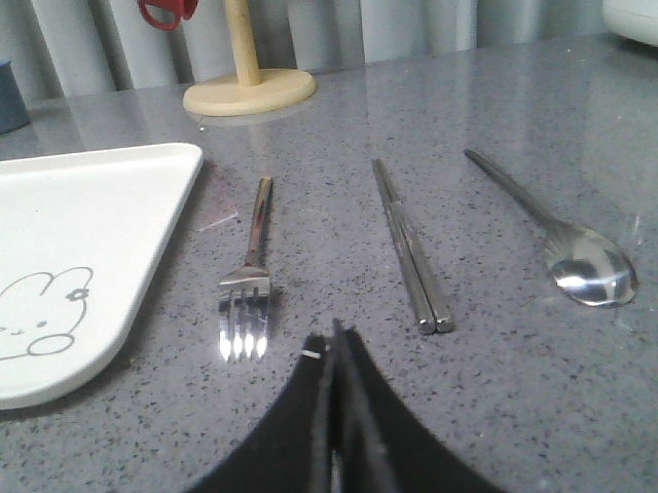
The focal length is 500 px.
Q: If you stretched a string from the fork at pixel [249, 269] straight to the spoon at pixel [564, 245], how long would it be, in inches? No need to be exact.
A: 6 inches.
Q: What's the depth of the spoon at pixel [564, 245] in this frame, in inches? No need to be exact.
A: 10 inches.
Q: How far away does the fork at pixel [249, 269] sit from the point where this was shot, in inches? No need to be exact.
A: 10 inches.
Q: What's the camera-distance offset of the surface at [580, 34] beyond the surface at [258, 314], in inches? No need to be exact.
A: 17 inches.
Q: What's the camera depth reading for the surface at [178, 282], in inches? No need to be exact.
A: 10 inches.
